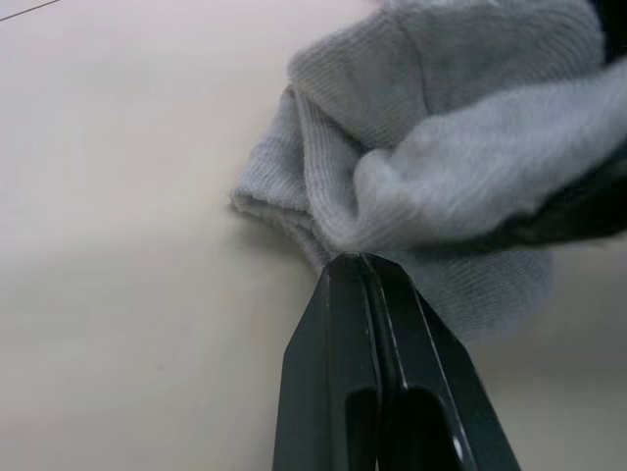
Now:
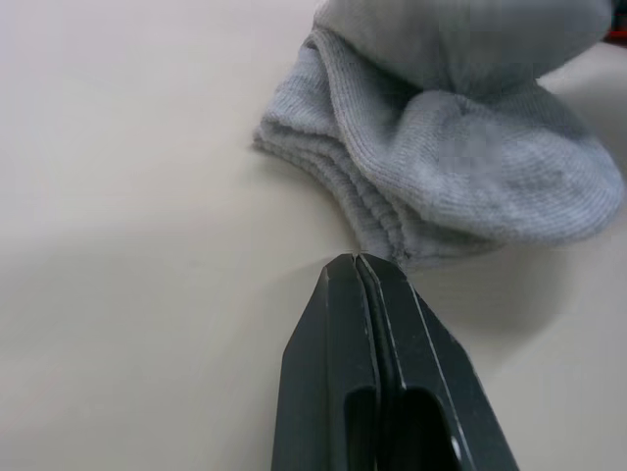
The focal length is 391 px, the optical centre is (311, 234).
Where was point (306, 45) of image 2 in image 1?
[286, 93]
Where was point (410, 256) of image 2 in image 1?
hidden
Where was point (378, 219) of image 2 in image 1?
hidden
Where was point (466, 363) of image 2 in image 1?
on the gripper
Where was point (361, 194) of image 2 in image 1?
hidden
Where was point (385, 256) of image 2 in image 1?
hidden
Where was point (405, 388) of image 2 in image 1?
on the gripper
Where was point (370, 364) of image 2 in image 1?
on the gripper
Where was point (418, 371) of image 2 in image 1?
on the gripper
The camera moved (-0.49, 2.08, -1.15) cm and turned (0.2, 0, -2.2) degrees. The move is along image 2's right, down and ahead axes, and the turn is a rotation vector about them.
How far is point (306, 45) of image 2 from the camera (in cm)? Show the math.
Match in image 1: (286, 93)
Lens distortion: small
Corrected for the turn = (286, 93) rotated by (-0.2, 0, 2.2) degrees = (291, 94)
Parallax in y = 94 − 45 = 49 px
Pixels from centre = 94 − 234 = -140 px
Depth = (focal length × move down − pixels from centre × move ahead) ÷ parallax = (391 × 2.08 − (-140) × (-1.15)) ÷ 49 = (813.28 − 161) ÷ 49 = 652.28 ÷ 49 = 13.3 cm
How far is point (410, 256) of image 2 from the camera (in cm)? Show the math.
Match in image 1: hidden, so can't triangulate
Estimated depth ≈ 9.4 cm
